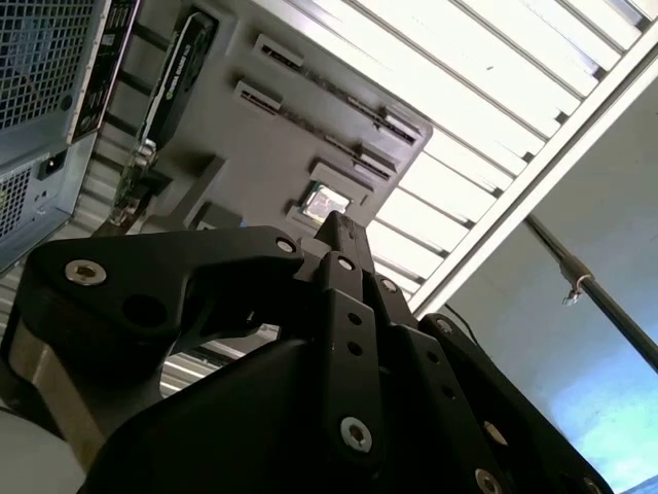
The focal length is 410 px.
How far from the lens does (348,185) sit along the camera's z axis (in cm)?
35.9

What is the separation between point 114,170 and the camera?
0.370 m

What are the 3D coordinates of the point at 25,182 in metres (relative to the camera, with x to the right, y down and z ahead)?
(-0.230, -0.048, 0.305)

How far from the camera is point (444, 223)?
15.64 inches

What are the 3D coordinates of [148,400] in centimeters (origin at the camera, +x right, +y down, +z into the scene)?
(-3.0, 2.6, 6.8)

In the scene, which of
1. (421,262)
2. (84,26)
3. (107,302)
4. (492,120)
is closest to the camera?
(107,302)

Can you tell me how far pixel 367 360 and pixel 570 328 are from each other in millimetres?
1742

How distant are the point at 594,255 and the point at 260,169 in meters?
1.398

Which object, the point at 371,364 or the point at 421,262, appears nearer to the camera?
the point at 371,364

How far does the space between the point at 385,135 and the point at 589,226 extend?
1262 mm

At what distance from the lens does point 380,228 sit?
40.0cm

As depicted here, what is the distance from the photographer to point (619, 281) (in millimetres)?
1420

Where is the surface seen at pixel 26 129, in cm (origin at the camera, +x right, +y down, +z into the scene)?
(-18.0, -7.0, 23.9)

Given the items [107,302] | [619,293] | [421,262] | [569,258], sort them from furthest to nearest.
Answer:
[619,293]
[569,258]
[421,262]
[107,302]

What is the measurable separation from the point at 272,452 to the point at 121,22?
0.321 m

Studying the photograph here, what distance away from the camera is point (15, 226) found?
1.058 ft

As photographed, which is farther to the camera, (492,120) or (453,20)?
(492,120)

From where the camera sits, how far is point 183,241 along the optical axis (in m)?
0.093

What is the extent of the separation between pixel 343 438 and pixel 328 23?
1.037 ft

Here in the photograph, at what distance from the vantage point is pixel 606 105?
0.341 m

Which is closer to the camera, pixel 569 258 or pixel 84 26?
pixel 84 26

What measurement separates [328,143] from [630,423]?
223.1 centimetres

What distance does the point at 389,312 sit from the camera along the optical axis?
10.8cm
